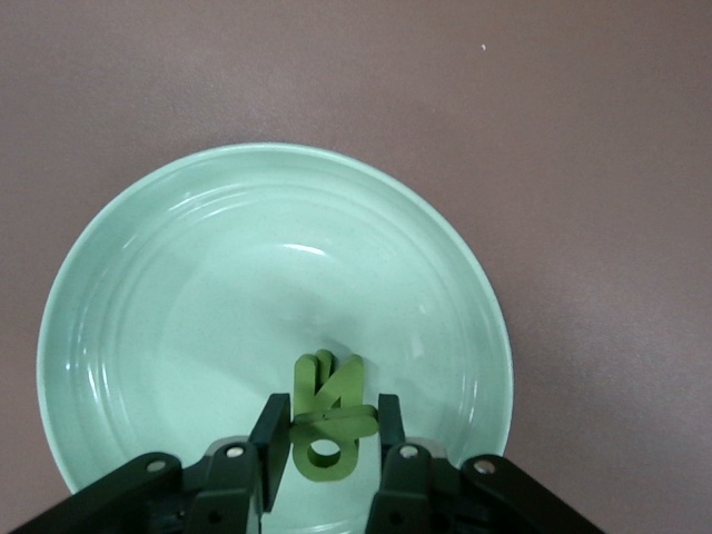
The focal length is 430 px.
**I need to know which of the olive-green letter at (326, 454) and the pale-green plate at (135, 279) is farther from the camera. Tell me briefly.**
The pale-green plate, it's more distant.

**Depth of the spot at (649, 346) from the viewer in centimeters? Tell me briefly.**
It's 19.7 centimetres away.

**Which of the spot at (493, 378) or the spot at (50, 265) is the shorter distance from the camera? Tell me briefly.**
Pretty sure it's the spot at (493, 378).

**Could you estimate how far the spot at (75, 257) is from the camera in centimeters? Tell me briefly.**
About 17.7 centimetres.

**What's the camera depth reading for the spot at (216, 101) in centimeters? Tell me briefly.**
Approximately 19.6 centimetres.

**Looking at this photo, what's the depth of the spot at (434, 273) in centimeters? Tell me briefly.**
Maybe 18.9 centimetres.

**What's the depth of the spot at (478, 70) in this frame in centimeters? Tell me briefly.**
That's 19.0 centimetres.

